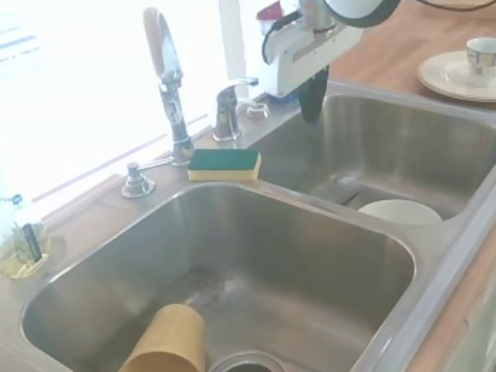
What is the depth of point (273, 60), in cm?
68.8
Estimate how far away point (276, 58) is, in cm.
68.5
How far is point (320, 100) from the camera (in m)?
0.823
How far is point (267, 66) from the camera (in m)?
0.697
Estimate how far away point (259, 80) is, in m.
0.718
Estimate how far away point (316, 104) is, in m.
0.818
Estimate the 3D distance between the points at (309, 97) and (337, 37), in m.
0.093
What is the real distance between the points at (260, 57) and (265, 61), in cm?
0.8
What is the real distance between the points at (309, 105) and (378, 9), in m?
0.273
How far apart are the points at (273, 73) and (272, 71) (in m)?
0.003
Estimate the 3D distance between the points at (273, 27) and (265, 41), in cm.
2.0
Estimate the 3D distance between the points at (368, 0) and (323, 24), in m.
0.151
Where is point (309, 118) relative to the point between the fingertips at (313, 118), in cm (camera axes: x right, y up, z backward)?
-0.6, -0.1, 0.8
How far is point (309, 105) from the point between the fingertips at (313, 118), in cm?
3.5
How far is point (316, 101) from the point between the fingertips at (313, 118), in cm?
4.2
